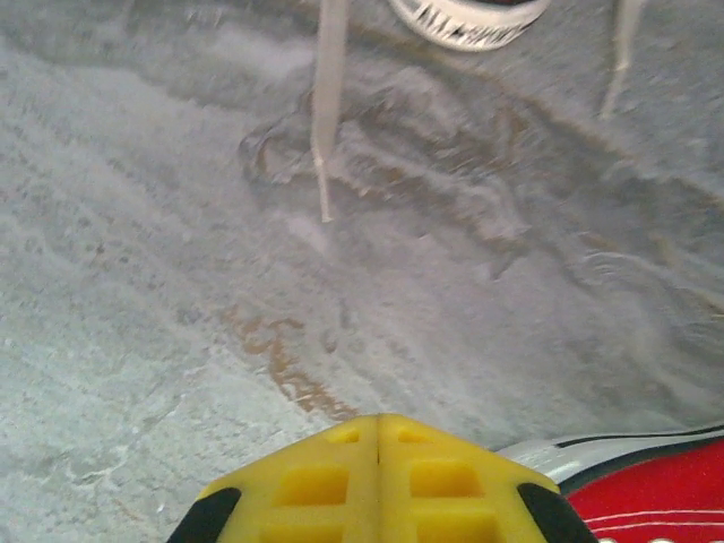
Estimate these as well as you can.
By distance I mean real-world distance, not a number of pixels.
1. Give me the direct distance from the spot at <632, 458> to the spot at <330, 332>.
roughly 11.2 cm
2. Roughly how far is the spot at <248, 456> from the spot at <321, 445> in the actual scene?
roughly 8.2 cm
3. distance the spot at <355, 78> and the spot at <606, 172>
roughly 10.0 cm
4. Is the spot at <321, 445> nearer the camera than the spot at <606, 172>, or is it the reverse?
the spot at <321, 445>
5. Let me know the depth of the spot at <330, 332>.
roughly 15.2 cm
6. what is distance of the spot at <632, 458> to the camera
roughly 15.0 cm
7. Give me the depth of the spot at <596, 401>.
roughly 16.2 cm
